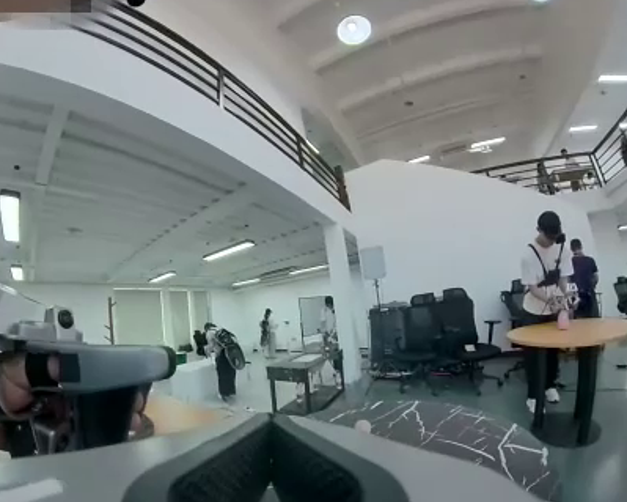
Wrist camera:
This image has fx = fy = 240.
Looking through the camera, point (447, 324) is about 2.71 meters away.
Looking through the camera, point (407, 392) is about 2.40 meters away.
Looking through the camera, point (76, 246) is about 2.86 meters away.
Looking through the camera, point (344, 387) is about 2.80 meters away.
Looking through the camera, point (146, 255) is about 4.02 meters away.
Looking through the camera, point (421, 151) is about 8.00 meters away.
